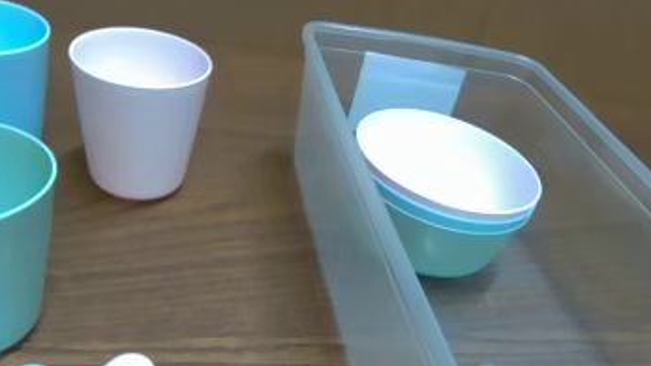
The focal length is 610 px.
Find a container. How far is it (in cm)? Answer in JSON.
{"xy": [614, 342], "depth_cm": 36.2}
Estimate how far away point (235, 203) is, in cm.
39.8
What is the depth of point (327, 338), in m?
0.326
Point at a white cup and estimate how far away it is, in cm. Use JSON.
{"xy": [139, 68], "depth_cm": 37.1}
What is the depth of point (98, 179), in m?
0.366
